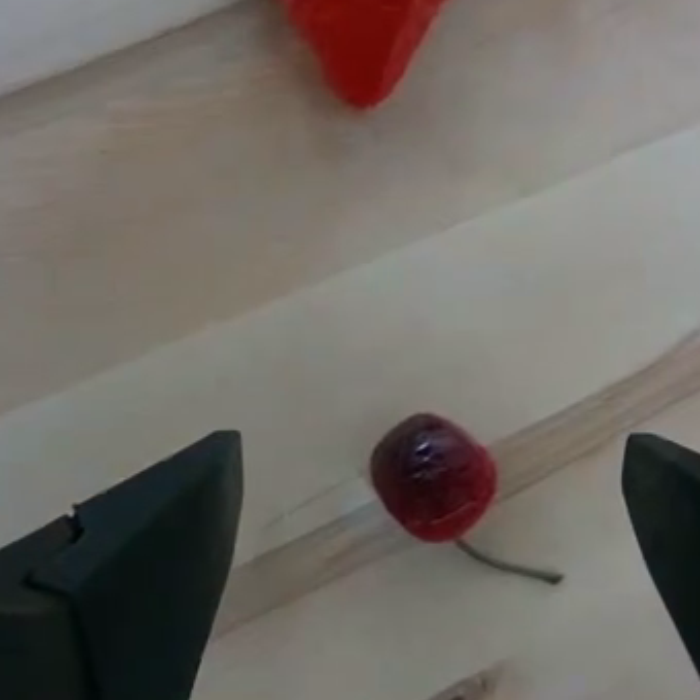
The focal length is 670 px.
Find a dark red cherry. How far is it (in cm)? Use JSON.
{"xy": [431, 478], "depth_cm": 11.7}
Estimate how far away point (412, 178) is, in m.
0.132
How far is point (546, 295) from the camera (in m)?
0.140
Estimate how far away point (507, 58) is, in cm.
13.5
